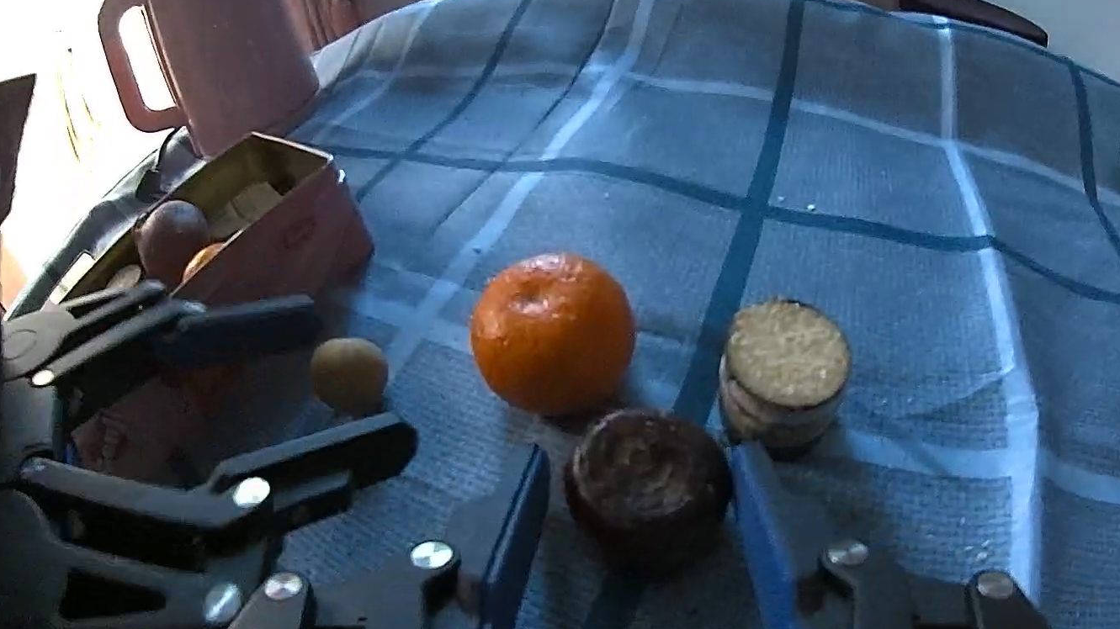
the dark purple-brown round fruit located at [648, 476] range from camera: 0.109 m
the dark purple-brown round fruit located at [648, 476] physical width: 0.035 m
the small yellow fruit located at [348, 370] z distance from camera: 0.141 m
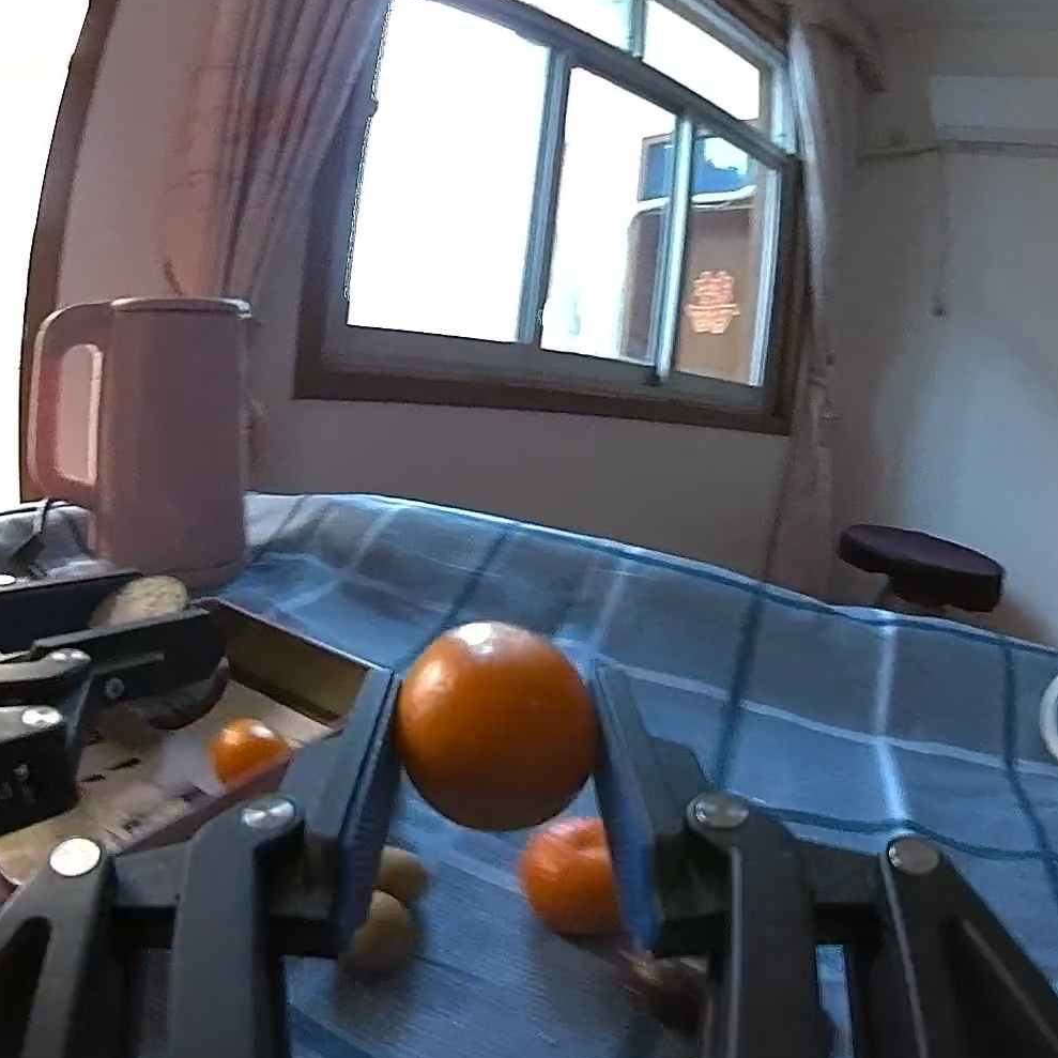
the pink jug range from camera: 0.458 m
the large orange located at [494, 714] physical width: 0.034 m
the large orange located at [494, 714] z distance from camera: 0.096 m
